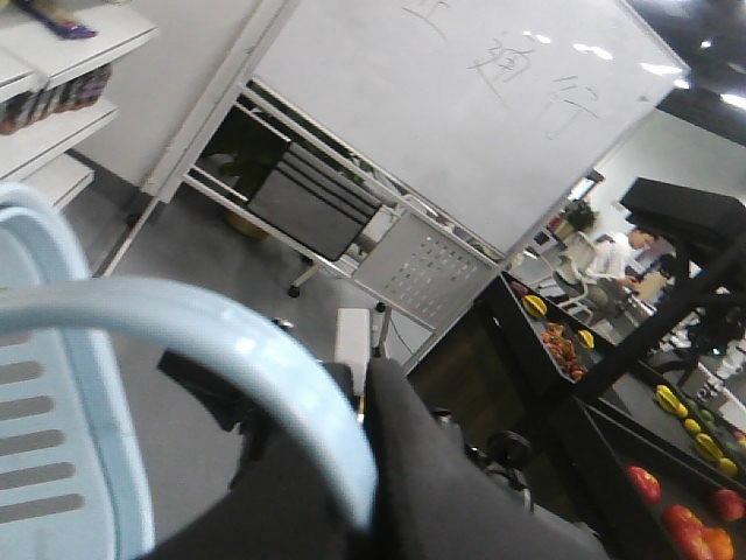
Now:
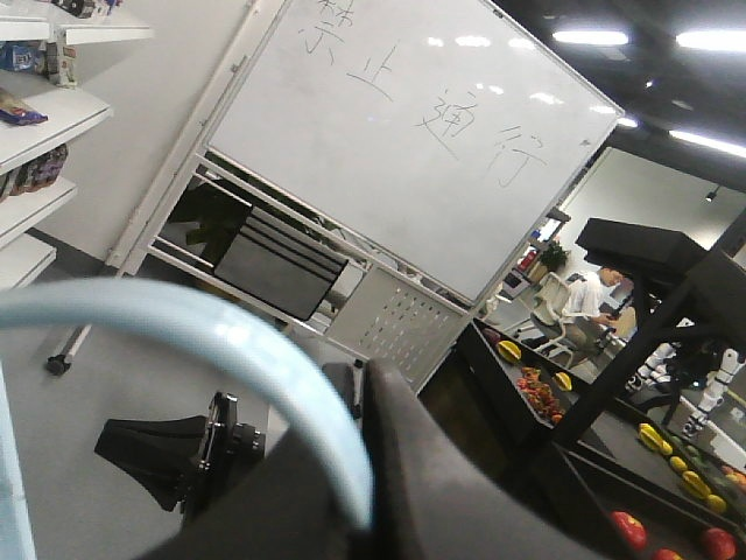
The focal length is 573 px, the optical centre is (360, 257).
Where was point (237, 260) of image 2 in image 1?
[271, 196]
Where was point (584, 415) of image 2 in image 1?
[607, 374]
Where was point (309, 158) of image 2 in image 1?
[353, 95]
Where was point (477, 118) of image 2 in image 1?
[532, 64]
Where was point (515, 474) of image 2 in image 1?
[533, 425]
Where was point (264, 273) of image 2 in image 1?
[298, 210]
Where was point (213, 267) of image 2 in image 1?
[247, 201]
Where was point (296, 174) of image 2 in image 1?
[338, 111]
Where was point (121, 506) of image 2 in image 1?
[153, 422]
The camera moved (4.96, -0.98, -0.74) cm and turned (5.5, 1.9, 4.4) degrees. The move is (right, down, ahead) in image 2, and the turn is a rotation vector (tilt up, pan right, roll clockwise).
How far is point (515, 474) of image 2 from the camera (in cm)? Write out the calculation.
Same point in image 1: (533, 425)
Lens distortion: small
Without the rotation = (533, 425) rotated by (-5.5, -1.9, -4.4) degrees = (532, 471)
Parallax in x = 532 - 515 = 17 px
Pixels from centre = 532 - 360 = 172 px
Depth = (focal length · move right - pixels from centre · move ahead) / parallax = (573 · 4.96 - 172 · (-0.74)) / 17 = (2842.08 - (-127.28)) / 17 = 2969.36 / 17 = 174.7 cm
